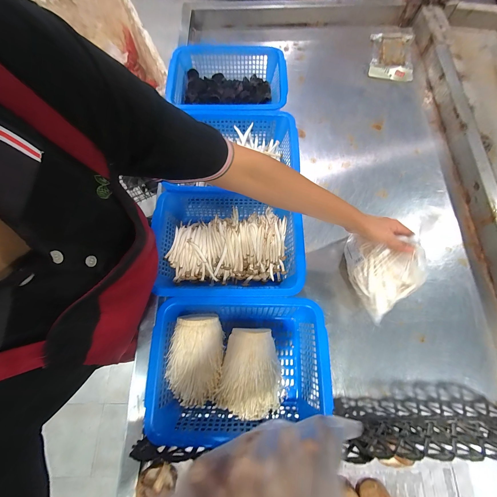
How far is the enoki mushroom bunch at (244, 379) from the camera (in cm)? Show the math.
Edge pixels: (248, 328), (248, 420)
Real size ≈ 16.5 cm
Size in the image = 420 − 328 = 92 px
Focal length ≈ 220 px
Distance from the camera = focal length × real size ÷ size in the image = 220 × 16.5 ÷ 92 = 39.5 cm
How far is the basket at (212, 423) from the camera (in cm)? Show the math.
Edge pixels: (147, 372), (331, 372)
Real size ≈ 33.5 cm
Size in the image = 331 − 147 = 184 px
Distance from the camera = focal length × real size ÷ size in the image = 220 × 33.5 ÷ 184 = 40.1 cm
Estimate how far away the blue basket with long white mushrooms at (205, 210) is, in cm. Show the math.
Edge pixels: (156, 243), (304, 243)
Real size ≈ 31.4 cm
Size in the image = 304 − 156 = 148 px
Distance from the camera = focal length × real size ÷ size in the image = 220 × 31.4 ÷ 148 = 46.7 cm
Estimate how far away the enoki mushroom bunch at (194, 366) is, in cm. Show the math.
Edge pixels: (200, 315), (188, 407)
Real size ≈ 16.7 cm
Size in the image = √((200 − 188)² + (407 − 315)²) = 93 px
Distance from the camera = focal length × real size ÷ size in the image = 220 × 16.7 ÷ 93 = 39.5 cm
